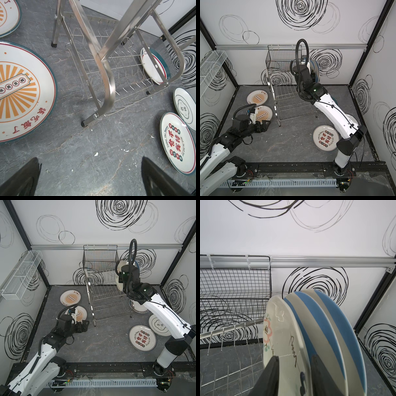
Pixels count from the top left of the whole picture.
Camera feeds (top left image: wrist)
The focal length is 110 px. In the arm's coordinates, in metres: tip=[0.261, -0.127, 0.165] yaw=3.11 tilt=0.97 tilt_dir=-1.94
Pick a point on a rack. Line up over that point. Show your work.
Rack: pixel (106, 88)
Going straight down, the gripper lands at: (56, 157)
Offset right in the picture: about 0.036 m
Offset up in the picture: about 0.087 m
Picture right, in the arm's axes = (cos(yaw), sin(yaw)) = (cos(3.11), sin(3.11)) = (-1.000, 0.032)
Picture up, in the arm's axes = (-sin(yaw), cos(yaw)) = (-0.032, -1.000)
Move = offset right * picture right + offset up * picture up = 0.036 * (-1.000, 0.032) + 0.087 * (-0.032, -1.000) = (-0.039, -0.086) m
Target = tip + move = (0.261, -0.127) + (-0.039, -0.086) = (0.222, -0.213) m
Length of the move = sqrt((-0.039)^2 + (-0.086)^2) = 0.094 m
Already lined up (within 0.02 m)? 0.094 >= 0.02, so no
